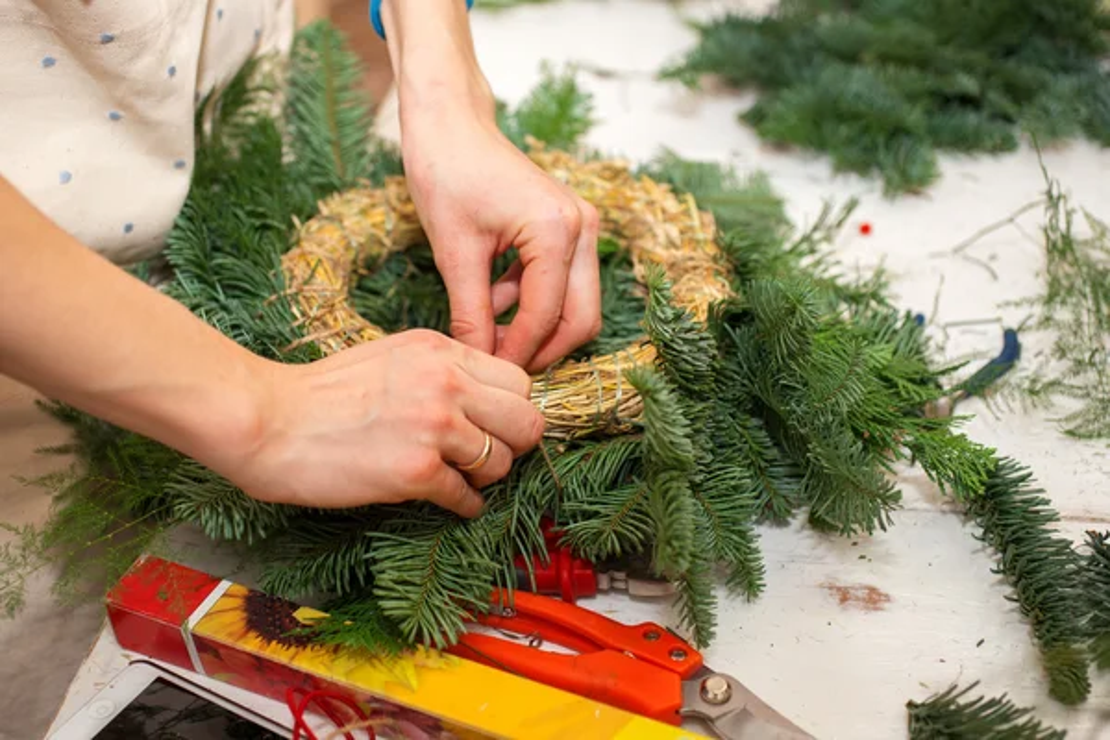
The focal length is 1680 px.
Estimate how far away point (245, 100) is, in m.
1.09
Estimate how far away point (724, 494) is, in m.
0.86
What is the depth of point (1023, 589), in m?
0.84
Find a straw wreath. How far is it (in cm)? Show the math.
Pixel: (618, 219)
Opposite edges: (282, 263), (729, 289)
Size in the image = sqrt((729 - 282)^2 + (289 - 263)^2) = 448 px
True size ≈ 26.2 cm
Distance from the camera = focal length * true size / size in the image = 1680 * 26.2 / 448 = 98.2 cm
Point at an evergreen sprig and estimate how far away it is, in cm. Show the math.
Pixel: (1038, 574)
Opposite edges: (998, 461), (1083, 700)
Size in the image = sqrt((1083 - 998)^2 + (700 - 461)^2) = 254 px
True size ≈ 12.7 cm
Distance from the camera = focal length * true size / size in the image = 1680 * 12.7 / 254 = 84.0 cm
